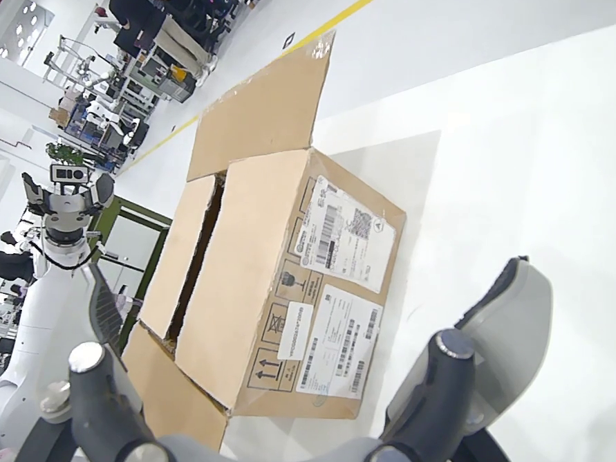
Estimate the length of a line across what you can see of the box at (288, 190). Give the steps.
Physical size: about 34.1 cm
Opposite edges: (234, 414), (327, 36)
Size in the image = sqrt((327 - 234)^2 + (414 - 36)^2) = 389 px
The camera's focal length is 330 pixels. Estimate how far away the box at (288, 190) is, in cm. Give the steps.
Distance = focal length * physical size / size in the image = 330 * 34.1 / 389 = 28.9 cm
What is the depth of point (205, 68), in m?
4.198
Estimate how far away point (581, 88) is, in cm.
26.6
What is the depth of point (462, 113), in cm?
35.9
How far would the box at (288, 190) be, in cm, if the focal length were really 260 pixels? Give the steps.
Distance = focal length * physical size / size in the image = 260 * 34.1 / 389 = 22.8 cm
